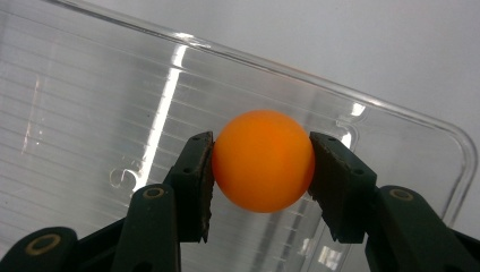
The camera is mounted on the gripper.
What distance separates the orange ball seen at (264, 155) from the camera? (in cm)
Estimated at 7.6 cm.

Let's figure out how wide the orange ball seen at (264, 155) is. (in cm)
Best guess: 3.5 cm.

